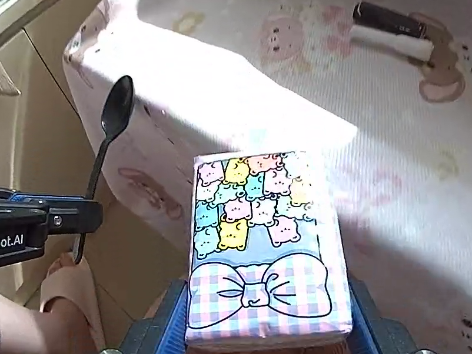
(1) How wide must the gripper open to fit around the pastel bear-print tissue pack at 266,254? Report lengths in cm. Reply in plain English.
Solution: The pastel bear-print tissue pack at 266,254 is approximately 4.9 cm in width.
